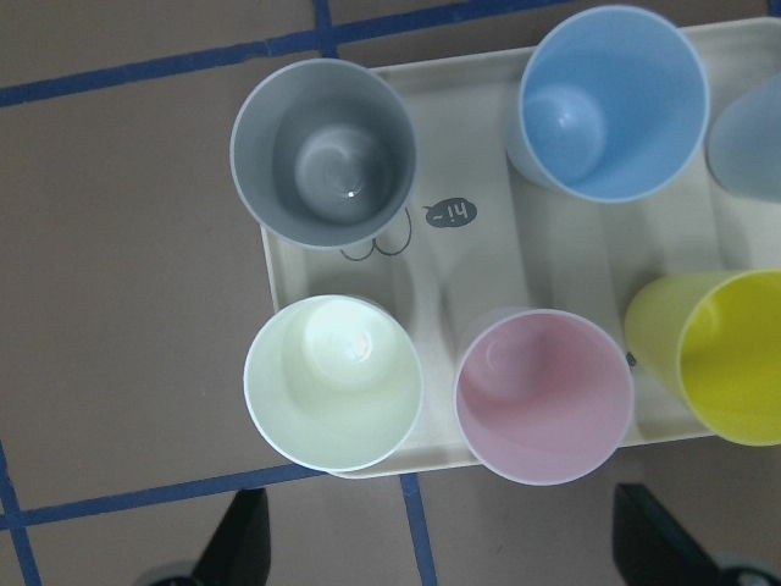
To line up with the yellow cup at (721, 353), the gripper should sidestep right.
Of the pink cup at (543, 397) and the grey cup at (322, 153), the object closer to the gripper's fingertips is the pink cup.
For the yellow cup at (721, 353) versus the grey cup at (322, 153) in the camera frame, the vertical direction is down.
